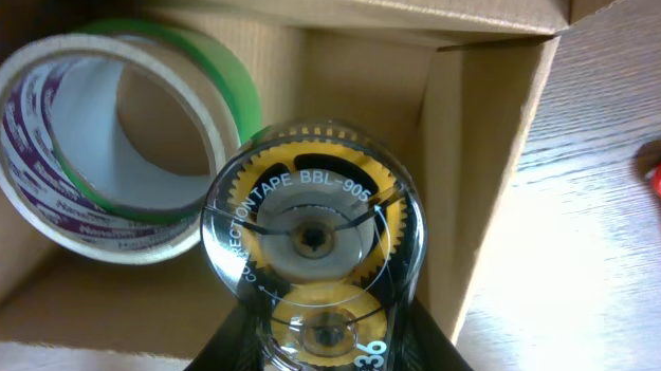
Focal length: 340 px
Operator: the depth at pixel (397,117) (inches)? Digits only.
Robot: 8.0
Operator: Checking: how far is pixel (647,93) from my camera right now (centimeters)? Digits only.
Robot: 20.0
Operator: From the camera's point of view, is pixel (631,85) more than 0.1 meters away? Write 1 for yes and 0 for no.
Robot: 1
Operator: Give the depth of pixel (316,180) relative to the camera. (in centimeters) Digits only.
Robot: 7.6
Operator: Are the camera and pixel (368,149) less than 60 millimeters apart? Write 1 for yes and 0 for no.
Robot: 0
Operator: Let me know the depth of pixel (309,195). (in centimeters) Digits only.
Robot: 7.7
